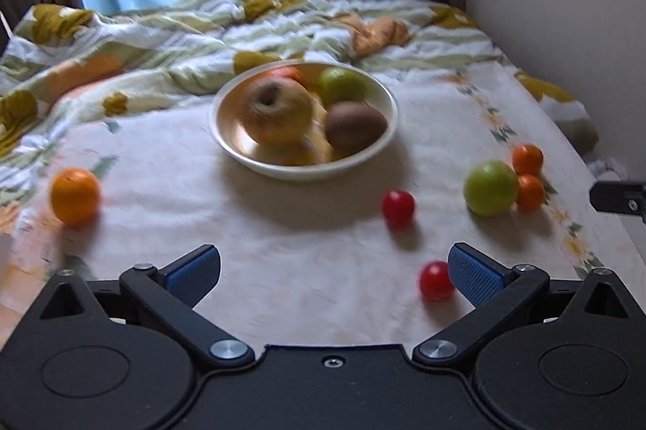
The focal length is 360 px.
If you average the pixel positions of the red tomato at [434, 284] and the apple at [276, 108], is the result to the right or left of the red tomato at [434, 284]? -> left
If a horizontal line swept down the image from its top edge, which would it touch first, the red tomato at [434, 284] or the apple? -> the apple
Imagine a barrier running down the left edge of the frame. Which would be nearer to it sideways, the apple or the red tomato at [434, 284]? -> the apple
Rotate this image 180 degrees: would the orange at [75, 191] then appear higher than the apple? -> yes
